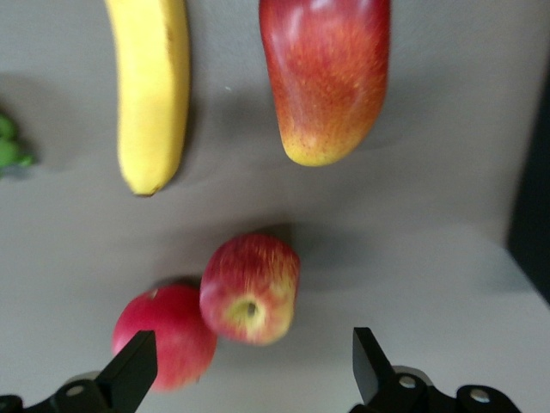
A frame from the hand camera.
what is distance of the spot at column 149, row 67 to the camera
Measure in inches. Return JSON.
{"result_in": 7}
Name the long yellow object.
It is a banana.
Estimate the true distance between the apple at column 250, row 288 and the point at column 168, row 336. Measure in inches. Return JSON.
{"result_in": 3}
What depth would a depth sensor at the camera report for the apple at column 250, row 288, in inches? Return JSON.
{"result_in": 8}
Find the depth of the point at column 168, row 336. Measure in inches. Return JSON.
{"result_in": 9}
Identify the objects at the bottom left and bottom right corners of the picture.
They are the black fingers of a gripper.
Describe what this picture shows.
Several pieces of fruit, which may be artificial, lie on a plain grey surface, with two black gripper fingers reaching in from the bottom edge.
